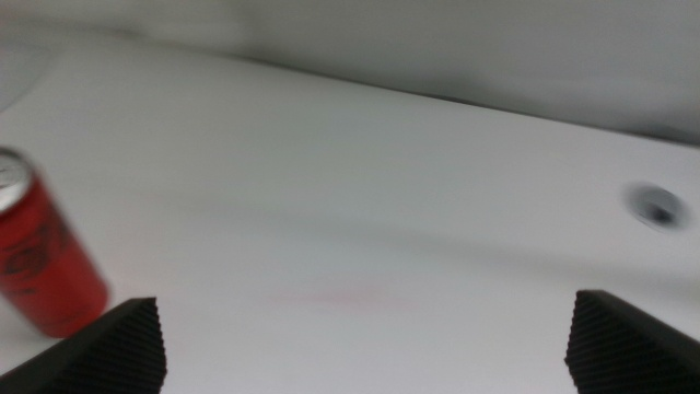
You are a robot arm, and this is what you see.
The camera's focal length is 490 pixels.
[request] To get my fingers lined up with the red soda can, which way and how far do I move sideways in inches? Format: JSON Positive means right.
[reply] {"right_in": -7.6}
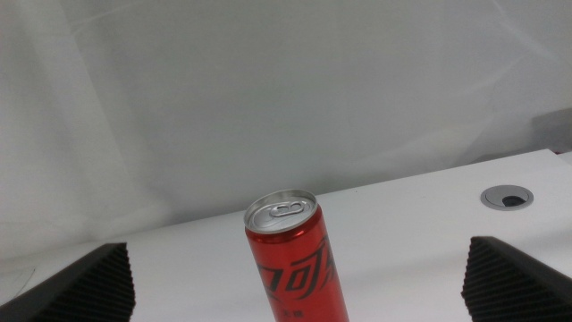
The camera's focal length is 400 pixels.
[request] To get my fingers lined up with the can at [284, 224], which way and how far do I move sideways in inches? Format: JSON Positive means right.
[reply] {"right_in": -0.3}
